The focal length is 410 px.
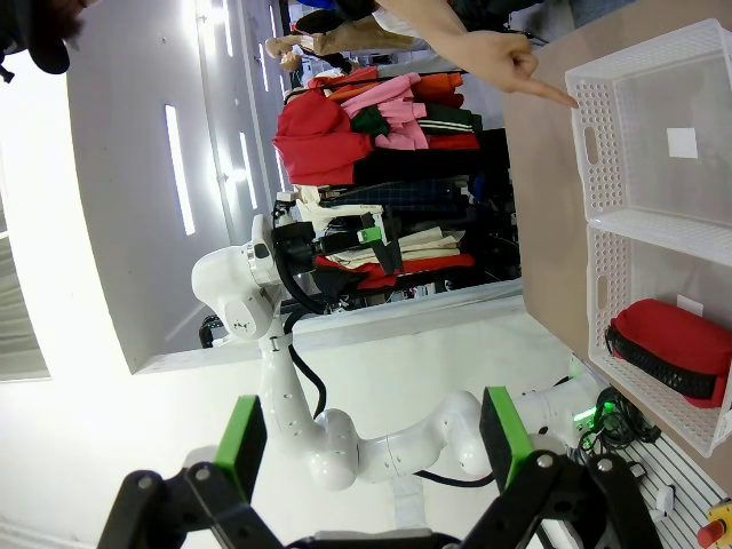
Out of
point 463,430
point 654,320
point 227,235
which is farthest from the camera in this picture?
point 227,235

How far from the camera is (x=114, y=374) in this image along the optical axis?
1915mm

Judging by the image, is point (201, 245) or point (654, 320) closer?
point (654, 320)

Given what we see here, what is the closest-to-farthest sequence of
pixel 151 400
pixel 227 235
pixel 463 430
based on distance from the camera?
pixel 463 430 → pixel 151 400 → pixel 227 235

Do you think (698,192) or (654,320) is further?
(654,320)

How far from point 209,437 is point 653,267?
6.990 ft

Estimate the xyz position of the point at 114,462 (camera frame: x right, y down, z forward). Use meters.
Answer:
(-1.552, 1.114, 2.052)

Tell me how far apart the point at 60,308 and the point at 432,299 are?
210.5 centimetres

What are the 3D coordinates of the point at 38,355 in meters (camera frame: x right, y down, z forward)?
(-2.290, 0.510, 2.209)

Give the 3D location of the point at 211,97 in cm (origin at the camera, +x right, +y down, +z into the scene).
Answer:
(-158.2, -186.8, 372.1)

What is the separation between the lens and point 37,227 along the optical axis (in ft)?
5.529

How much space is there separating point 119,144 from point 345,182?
1.485 meters

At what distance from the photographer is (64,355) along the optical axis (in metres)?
1.882

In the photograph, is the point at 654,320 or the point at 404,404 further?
the point at 404,404

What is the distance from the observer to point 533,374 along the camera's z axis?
210.7 centimetres

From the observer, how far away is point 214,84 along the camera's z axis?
12.575 ft

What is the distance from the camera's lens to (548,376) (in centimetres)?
211.7

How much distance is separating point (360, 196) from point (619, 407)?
1.353 m

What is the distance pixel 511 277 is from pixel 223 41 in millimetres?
4152

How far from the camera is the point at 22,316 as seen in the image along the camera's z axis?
85.16 inches

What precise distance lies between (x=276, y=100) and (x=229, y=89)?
1566 millimetres

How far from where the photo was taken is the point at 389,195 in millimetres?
1819

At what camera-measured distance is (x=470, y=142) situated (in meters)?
1.732
